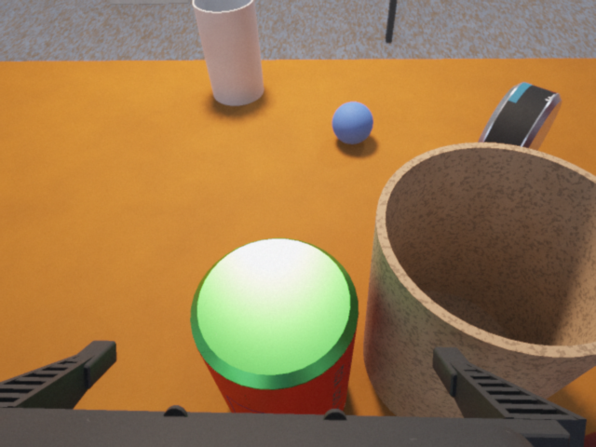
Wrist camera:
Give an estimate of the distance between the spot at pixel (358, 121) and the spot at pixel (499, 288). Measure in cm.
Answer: 19.4
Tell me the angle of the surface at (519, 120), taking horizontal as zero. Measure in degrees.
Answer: 37
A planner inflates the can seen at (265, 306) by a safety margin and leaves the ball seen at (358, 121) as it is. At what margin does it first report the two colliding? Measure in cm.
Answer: 19.5
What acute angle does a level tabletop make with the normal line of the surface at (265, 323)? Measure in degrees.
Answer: 90
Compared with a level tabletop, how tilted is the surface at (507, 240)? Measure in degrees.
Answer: 88
